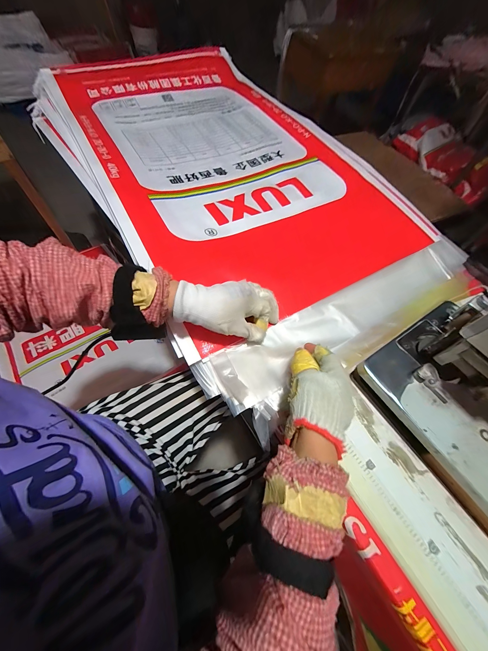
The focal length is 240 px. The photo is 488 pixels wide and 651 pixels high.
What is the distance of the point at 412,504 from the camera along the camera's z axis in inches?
12.17

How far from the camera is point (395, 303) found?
1.411 feet

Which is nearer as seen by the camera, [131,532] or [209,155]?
[131,532]

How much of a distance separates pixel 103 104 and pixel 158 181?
349mm

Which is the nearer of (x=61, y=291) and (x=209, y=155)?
(x=61, y=291)

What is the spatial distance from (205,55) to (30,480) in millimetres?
1123

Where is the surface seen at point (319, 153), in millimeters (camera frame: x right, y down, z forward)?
(185, -421, 594)

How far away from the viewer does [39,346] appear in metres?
0.853

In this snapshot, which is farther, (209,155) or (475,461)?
(209,155)

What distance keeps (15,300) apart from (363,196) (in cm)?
63.1

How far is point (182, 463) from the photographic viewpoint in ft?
1.473

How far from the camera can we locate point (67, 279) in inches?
9.82

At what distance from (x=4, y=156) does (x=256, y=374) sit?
1173 millimetres

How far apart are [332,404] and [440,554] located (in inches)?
9.50

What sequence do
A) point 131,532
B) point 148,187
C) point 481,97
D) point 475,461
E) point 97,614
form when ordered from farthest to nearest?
point 481,97
point 148,187
point 475,461
point 131,532
point 97,614

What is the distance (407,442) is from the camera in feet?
1.142

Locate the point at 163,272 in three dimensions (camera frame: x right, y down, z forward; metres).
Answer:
(-0.095, -0.062, 0.286)

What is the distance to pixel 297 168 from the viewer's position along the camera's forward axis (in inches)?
22.20

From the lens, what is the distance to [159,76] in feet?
2.290

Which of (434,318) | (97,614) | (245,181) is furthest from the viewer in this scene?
(245,181)

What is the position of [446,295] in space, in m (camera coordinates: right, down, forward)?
(0.384, -0.057, 0.460)

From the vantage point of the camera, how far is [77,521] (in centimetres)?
17.5

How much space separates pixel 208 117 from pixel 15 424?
80.5 cm
